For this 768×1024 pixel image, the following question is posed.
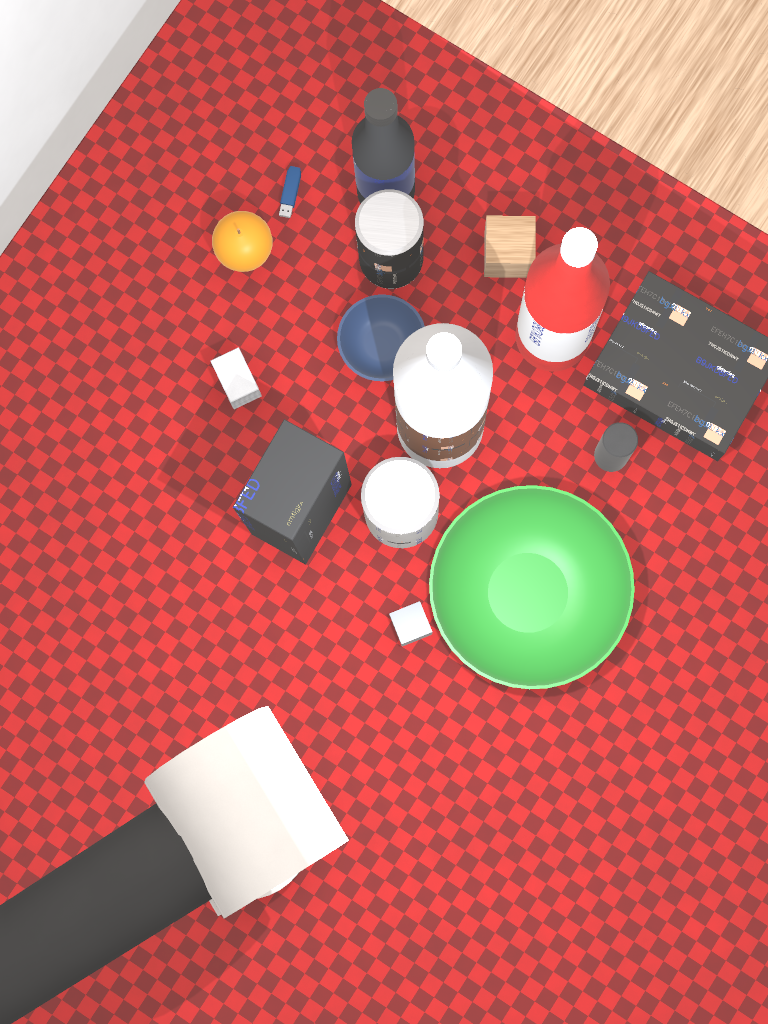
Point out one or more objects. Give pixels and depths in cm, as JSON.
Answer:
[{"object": "cube", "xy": [410, 623], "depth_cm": 166.2}, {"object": "block", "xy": [509, 246], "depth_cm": 170.0}]

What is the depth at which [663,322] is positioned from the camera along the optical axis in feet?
5.545

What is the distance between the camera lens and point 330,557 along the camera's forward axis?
1.706 m

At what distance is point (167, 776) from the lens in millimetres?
1059

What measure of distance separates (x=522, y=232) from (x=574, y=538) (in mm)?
310

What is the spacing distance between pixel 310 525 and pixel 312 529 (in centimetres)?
2.8

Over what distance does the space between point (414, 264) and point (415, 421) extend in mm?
236

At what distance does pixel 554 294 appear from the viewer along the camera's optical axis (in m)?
1.519

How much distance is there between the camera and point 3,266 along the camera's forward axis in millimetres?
1760

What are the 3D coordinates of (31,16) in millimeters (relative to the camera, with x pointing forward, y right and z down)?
(1628, -337, -474)

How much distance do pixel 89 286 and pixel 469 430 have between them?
0.453 metres

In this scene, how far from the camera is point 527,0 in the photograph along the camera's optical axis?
8.893 feet

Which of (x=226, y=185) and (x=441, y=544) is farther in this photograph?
(x=226, y=185)

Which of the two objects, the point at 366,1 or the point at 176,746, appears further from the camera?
the point at 366,1

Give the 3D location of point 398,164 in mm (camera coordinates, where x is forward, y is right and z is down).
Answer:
(1619, 14, -331)

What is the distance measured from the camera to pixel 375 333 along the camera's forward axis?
5.695 ft

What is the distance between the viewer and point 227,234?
1702 millimetres

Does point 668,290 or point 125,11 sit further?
point 125,11
